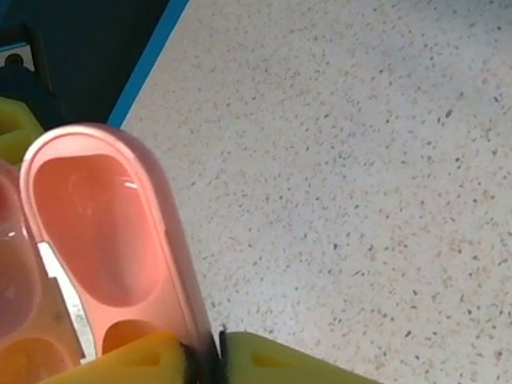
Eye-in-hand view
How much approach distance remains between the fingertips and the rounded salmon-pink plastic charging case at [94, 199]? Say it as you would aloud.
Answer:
one centimetre
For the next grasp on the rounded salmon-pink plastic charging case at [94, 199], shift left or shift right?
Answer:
left
